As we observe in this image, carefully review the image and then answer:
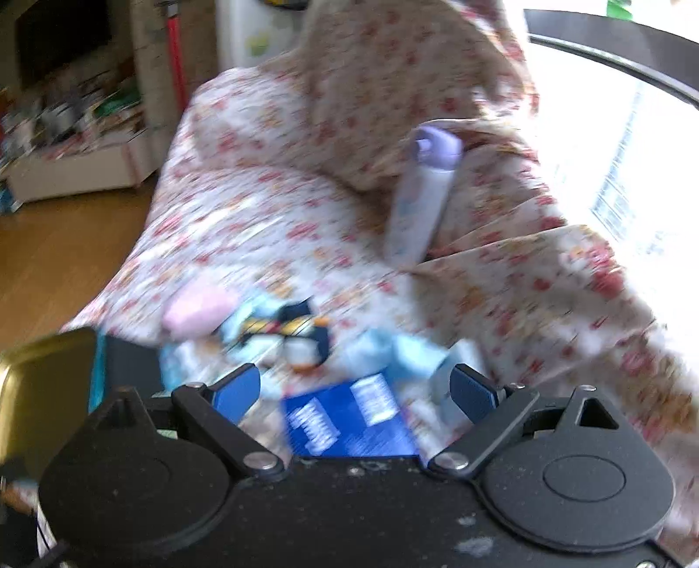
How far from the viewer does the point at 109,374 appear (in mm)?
223

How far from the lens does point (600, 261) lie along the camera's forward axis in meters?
0.201

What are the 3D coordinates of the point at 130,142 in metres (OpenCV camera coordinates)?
(-1.040, -0.660, 1.107)

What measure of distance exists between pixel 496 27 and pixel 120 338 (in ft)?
1.855

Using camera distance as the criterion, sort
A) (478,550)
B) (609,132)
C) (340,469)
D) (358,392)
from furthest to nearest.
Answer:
1. (609,132)
2. (358,392)
3. (340,469)
4. (478,550)

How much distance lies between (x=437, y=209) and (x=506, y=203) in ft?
0.292

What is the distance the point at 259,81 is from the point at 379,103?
30.1cm

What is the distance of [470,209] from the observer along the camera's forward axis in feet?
1.177

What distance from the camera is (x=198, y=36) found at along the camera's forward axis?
2.926 feet

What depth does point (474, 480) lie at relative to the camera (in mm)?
51

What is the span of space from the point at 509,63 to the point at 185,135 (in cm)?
64.8

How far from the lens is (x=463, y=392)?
113 mm

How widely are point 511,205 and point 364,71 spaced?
1.286 feet

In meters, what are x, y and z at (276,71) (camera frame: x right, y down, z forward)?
(-0.185, -0.487, 0.599)

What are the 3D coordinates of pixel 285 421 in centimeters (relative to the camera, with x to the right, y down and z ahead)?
(-5.4, 9.8, 22.1)

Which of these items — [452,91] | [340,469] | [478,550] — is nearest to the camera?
[478,550]

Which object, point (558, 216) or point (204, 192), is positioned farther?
point (204, 192)

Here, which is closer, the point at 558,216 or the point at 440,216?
the point at 558,216

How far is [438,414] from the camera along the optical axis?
28.5 centimetres

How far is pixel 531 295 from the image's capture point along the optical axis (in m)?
0.249

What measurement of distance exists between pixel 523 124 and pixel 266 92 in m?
0.531

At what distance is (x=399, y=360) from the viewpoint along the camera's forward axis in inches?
9.82

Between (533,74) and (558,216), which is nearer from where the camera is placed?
(558,216)
